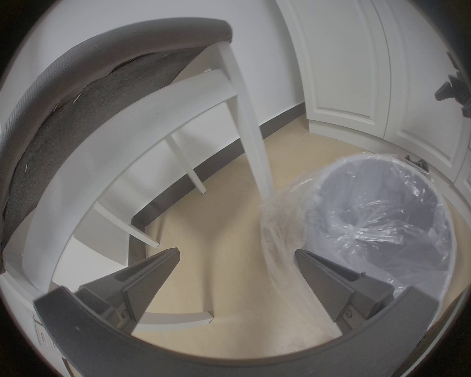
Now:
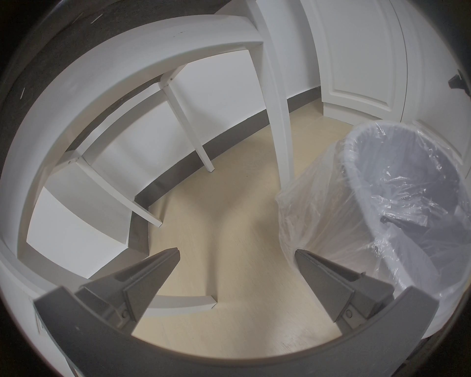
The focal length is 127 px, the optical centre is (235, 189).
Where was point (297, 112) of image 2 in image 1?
[284, 129]
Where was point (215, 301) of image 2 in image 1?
[212, 316]
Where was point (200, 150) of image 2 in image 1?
[191, 173]
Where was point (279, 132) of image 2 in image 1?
[258, 170]
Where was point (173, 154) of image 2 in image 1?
[167, 178]
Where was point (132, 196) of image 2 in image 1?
[129, 219]
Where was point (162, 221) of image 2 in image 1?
[158, 242]
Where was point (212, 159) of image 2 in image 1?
[203, 181]
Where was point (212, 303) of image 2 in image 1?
[209, 318]
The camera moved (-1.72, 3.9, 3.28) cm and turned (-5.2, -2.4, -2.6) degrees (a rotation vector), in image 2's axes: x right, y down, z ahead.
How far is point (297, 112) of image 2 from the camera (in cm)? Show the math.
In image 1: (284, 129)
Lens distortion: too large to triangulate
Depth ≈ 68.8 cm
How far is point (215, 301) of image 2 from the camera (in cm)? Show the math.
In image 1: (212, 316)
Lens distortion: too large to triangulate
Depth ≈ 24.0 cm
